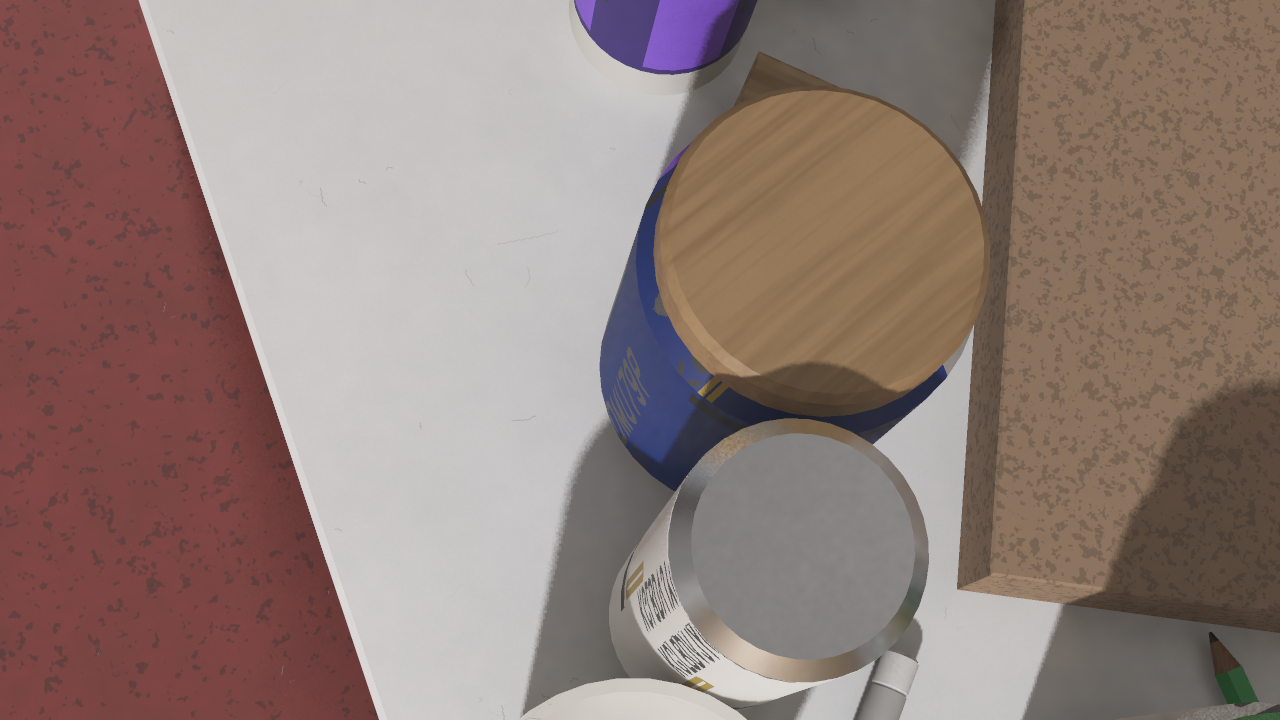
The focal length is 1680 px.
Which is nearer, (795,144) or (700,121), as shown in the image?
(795,144)

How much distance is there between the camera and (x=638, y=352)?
39.7 centimetres

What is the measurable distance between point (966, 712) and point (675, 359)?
0.507 feet

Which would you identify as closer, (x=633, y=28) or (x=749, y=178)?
(x=749, y=178)

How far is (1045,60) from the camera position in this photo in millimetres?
481

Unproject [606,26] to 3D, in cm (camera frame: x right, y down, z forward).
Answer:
(-0.9, -9.3, 47.0)

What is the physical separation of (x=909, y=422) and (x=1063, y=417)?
46 millimetres

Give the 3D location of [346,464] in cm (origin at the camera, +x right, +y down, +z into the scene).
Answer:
(-8.0, 2.9, 46.0)

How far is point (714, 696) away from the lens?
0.387m

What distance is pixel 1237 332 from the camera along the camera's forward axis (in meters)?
0.466

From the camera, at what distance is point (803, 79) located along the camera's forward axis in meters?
0.474

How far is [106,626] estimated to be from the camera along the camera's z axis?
3.387ft

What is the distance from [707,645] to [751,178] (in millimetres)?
102

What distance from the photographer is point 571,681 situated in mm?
452

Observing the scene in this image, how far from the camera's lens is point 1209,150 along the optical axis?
18.87 inches

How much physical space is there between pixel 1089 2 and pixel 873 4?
0.065 metres

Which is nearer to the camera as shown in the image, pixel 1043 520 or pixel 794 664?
pixel 794 664

